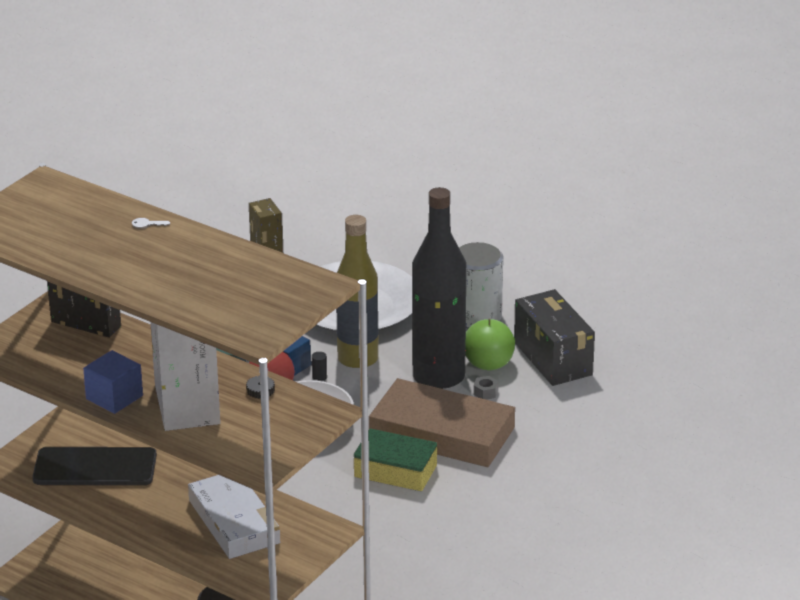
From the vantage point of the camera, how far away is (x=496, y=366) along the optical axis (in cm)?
343.5

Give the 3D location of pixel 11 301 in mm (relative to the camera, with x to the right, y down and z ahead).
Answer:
(-583, 2, 3618)

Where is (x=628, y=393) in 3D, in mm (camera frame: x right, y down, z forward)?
(323, 132, 3411)

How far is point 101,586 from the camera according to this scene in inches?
120.15

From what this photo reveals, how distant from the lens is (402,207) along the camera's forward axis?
12.596ft

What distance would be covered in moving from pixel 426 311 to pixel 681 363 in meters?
0.394

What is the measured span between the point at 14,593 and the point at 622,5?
1891mm

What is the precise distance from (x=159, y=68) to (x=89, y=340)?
55.87 inches

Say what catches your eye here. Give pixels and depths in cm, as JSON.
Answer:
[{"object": "sponge", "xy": [398, 460], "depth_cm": 321.7}, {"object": "bottle", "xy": [349, 311], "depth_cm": 341.5}]

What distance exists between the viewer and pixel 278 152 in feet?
13.086

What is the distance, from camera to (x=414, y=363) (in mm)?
3426

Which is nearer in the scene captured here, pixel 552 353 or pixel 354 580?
pixel 354 580

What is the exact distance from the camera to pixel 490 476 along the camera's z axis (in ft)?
10.669

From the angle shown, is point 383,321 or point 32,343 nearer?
point 32,343

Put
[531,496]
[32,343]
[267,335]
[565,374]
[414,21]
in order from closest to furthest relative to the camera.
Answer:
[267,335] < [32,343] < [531,496] < [565,374] < [414,21]

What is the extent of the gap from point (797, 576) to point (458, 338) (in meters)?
0.607

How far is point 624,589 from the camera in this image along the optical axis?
3054mm

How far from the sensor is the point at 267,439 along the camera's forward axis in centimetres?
260.6
